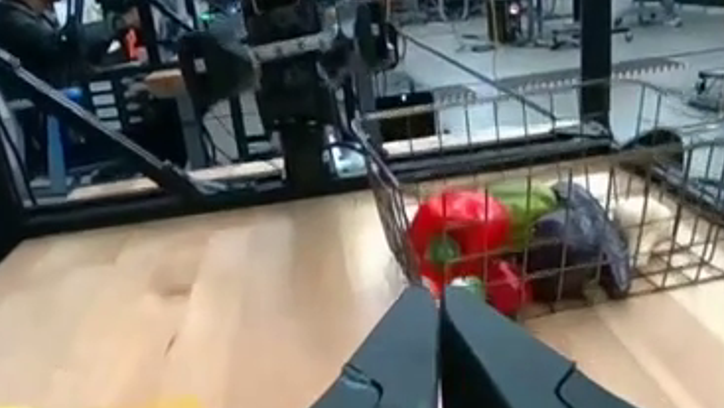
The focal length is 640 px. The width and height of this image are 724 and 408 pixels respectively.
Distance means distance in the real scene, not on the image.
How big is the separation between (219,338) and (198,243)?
0.719 feet

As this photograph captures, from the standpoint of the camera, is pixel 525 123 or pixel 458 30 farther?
pixel 458 30

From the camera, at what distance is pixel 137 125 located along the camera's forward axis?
8.611 feet

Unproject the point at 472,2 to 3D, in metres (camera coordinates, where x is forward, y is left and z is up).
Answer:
(4.805, -0.825, 1.503)

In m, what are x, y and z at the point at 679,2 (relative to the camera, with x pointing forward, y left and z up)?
(4.691, -2.333, 1.478)

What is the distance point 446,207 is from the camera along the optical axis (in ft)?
1.655

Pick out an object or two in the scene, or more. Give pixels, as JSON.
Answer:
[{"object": "person", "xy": [34, 16]}, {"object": "wire basket", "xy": [565, 194]}]

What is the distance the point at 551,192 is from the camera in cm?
56.8

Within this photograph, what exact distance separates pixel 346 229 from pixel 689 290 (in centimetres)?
33.1

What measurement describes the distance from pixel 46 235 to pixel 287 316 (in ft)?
1.417

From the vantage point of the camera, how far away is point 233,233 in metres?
0.703

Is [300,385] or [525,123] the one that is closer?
[300,385]

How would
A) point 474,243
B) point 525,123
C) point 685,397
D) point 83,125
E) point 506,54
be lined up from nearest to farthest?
point 685,397
point 474,243
point 83,125
point 525,123
point 506,54

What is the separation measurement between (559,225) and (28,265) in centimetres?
56.0

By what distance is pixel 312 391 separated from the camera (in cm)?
41.7

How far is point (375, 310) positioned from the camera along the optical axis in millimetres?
505

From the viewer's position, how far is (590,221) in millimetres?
503

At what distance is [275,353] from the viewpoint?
462 mm
